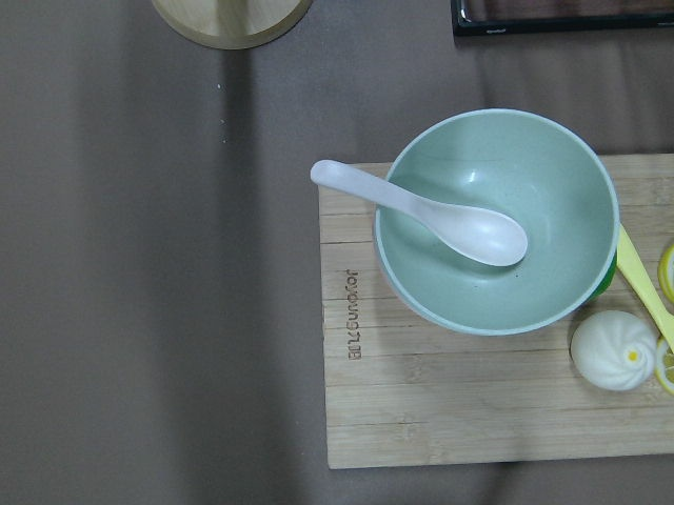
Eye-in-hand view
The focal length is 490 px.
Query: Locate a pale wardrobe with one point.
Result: not in frame
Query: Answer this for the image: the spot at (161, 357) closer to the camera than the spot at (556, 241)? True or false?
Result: false
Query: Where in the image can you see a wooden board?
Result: (441, 409)
